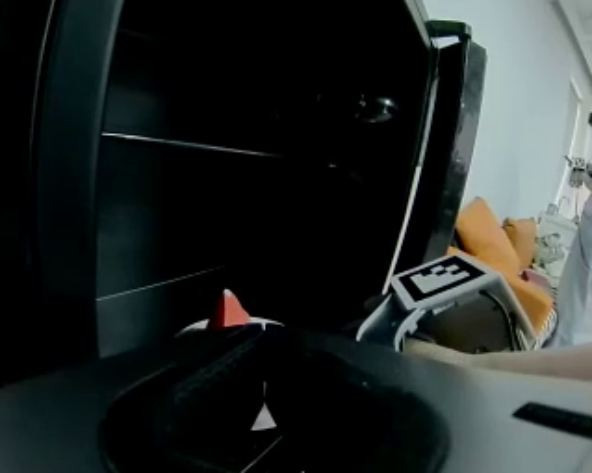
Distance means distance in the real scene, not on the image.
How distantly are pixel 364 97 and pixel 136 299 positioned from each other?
1.346 ft

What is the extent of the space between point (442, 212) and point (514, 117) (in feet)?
6.725

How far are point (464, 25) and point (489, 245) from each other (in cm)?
149.4

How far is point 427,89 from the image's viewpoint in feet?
0.935

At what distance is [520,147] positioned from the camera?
1.800 m

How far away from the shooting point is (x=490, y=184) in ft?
5.593

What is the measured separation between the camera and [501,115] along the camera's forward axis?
5.028ft

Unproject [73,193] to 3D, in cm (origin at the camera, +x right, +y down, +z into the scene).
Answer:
(-6.5, -1.0, 6.6)

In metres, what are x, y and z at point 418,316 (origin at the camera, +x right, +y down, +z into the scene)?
(0.077, 0.052, 0.175)

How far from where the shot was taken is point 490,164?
5.330 feet

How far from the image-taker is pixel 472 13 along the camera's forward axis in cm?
111.3

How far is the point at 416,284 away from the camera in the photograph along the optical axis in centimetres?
20.6

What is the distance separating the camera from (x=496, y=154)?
1.631 m

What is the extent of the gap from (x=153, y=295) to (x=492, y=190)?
6.902 ft

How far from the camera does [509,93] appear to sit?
1508 mm

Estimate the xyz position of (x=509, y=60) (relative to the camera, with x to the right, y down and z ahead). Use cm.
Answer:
(145.4, -107.2, 140.9)
